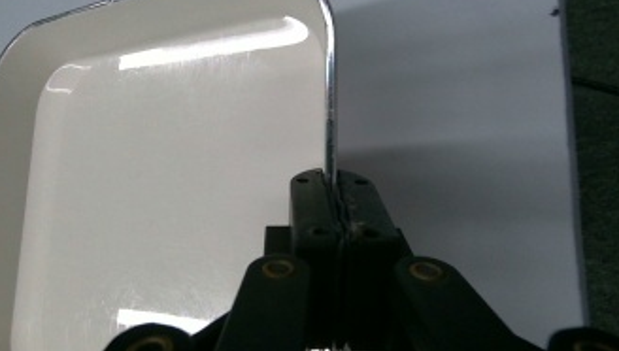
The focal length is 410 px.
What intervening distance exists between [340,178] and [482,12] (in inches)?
3.95

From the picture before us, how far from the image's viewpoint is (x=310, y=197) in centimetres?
9.6

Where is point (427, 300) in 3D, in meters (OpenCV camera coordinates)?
(0.018, 0.019, 0.063)

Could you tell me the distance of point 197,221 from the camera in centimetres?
18.1

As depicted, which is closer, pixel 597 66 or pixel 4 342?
pixel 4 342

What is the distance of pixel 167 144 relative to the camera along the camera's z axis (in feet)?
0.64

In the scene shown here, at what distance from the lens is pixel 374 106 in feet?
0.58

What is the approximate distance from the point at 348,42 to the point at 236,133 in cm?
6.7

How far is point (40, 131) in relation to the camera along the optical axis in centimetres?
23.0

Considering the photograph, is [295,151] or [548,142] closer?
[548,142]

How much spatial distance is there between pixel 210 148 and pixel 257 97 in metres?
0.03

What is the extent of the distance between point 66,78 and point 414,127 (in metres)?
0.20

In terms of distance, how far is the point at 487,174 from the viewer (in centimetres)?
15.0

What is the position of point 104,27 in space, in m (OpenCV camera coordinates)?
(-0.104, -0.075, 0.201)

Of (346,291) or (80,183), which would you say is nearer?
(346,291)

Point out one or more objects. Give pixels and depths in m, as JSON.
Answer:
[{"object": "plate", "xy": [161, 210], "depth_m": 0.190}]

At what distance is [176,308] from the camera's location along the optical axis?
17.5 centimetres

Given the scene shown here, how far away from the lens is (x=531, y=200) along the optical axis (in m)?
0.14
